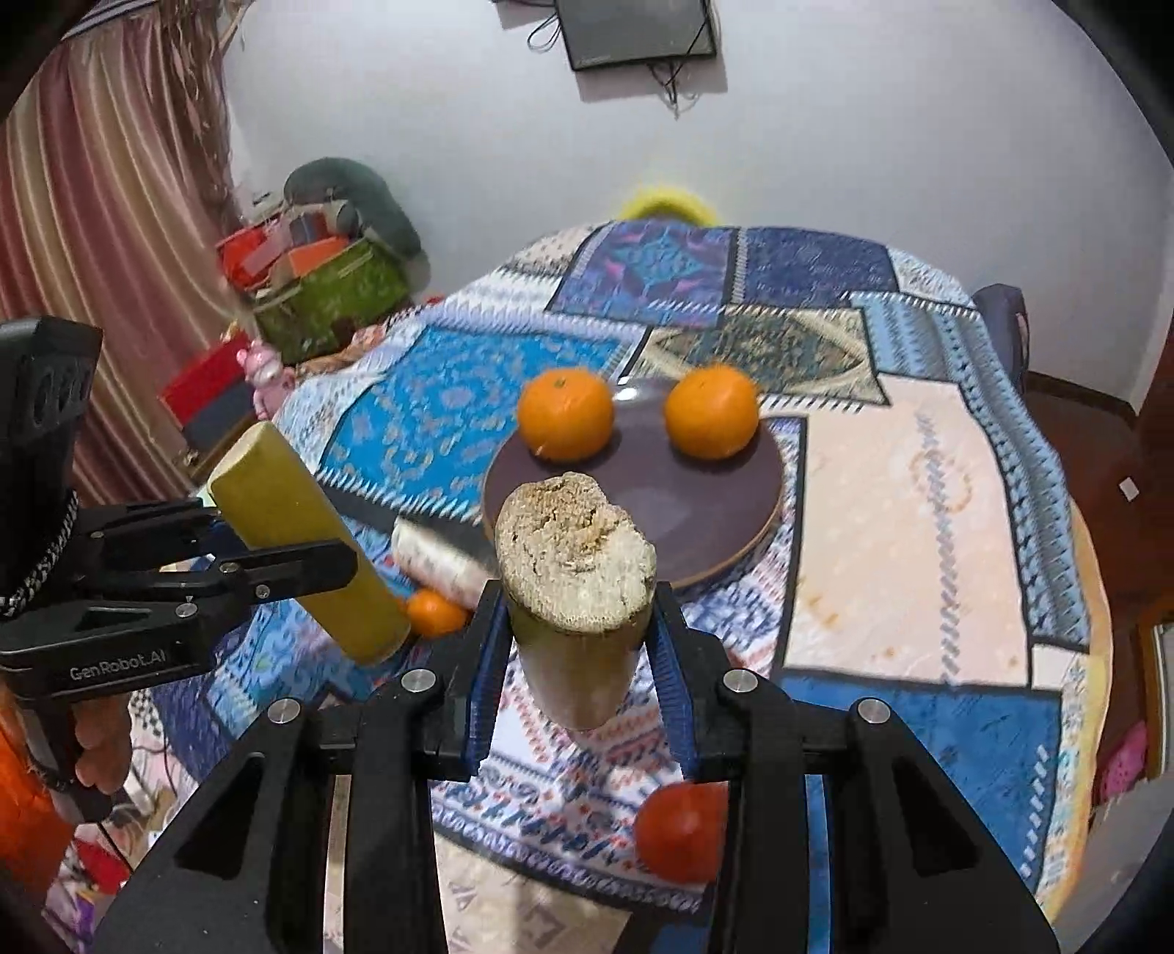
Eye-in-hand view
**Question:** depth from camera for the red tomato
[A] 10.9in
[B] 5.1in
[C] 2.4in
[D] 1.1in
**Answer:** [B] 5.1in

**Question:** Let me know whether the small orange at (564, 409) exceeds 6in in width.
[A] Yes
[B] No
**Answer:** [B] No

**Question:** How far is the dark brown round plate from me, looking through this camera?
[A] 17.5in
[B] 6.3in
[C] 10.5in
[D] 29.1in
**Answer:** [C] 10.5in

